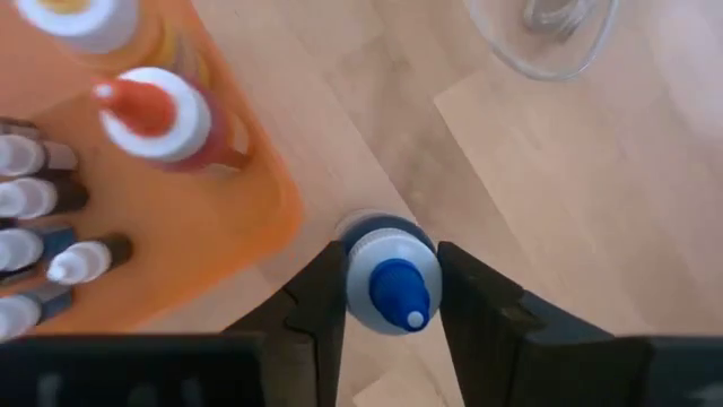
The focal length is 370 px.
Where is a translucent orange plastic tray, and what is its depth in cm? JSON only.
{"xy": [171, 215], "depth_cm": 20.2}
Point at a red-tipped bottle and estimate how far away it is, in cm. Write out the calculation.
Pixel: (159, 113)
Edge pixels: (155, 163), (188, 82)
Apparent size = √((188 - 155)² + (163 - 82)²) = 87 px
True size ≈ 2.6 cm
Distance = focal length × true size / apparent size = 370 × 2.6 / 87 = 11.1 cm
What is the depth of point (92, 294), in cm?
19.9
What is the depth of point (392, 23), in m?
0.214
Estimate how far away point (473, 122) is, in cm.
22.4
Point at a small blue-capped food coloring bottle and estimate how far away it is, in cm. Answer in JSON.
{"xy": [390, 277], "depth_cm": 8.8}
